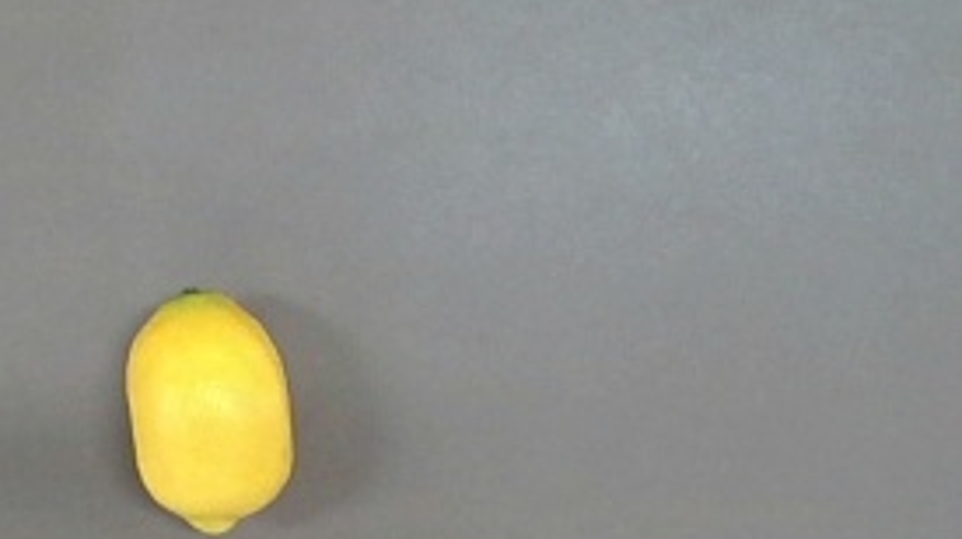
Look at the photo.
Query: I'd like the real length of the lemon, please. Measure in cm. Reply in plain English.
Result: close to 9 cm
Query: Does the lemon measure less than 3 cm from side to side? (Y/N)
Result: N
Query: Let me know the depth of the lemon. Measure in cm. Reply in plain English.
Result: Maybe 49 cm.
